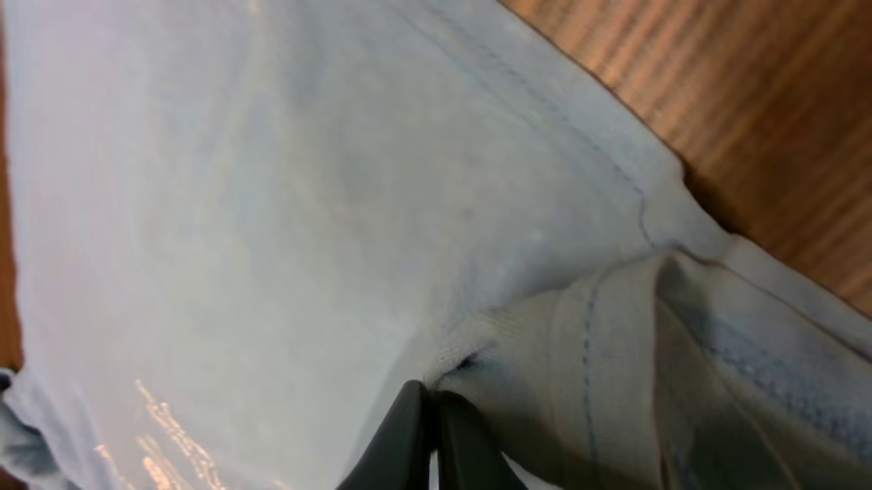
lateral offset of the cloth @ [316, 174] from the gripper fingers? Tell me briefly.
Lining my fingers up with the cloth @ [316, 174] takes a sideways move of 0.033m left.
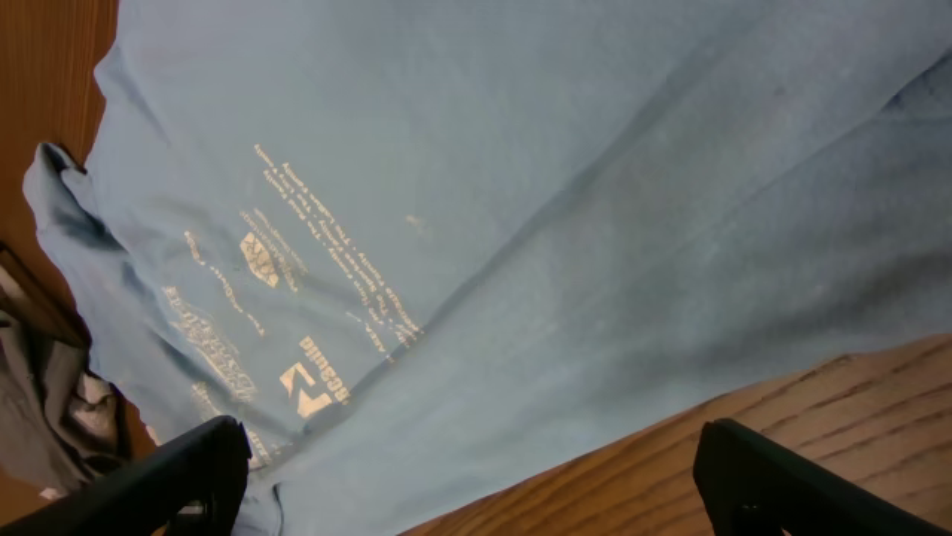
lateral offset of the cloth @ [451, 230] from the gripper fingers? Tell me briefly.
Lining my fingers up with the cloth @ [451, 230] takes a sideways move of 0.011m left.
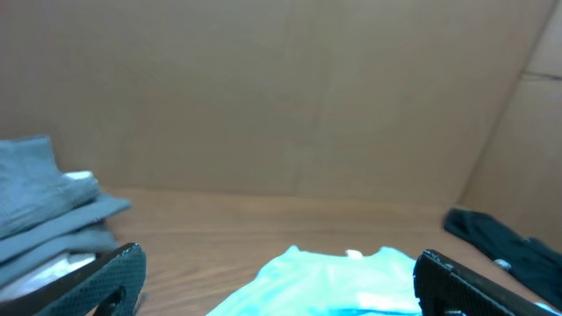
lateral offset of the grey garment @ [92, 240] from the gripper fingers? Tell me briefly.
Lining my fingers up with the grey garment @ [92, 240] takes a sideways move of 0.235m left.
